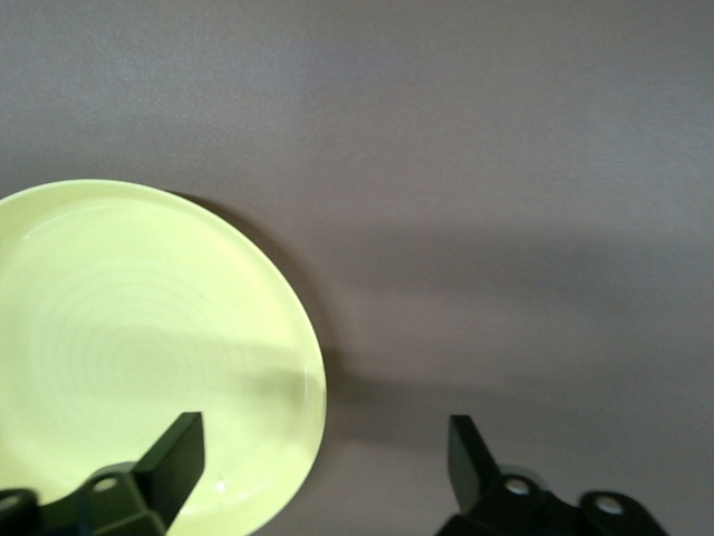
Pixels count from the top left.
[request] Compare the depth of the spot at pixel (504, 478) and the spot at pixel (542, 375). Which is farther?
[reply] the spot at pixel (542, 375)
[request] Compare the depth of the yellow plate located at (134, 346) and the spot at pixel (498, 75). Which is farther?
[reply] the yellow plate located at (134, 346)
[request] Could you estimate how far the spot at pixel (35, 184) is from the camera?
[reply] 186mm
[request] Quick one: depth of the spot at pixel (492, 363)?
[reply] 198mm
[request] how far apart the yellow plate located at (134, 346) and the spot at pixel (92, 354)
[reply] 21mm
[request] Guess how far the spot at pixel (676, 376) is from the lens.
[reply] 197mm
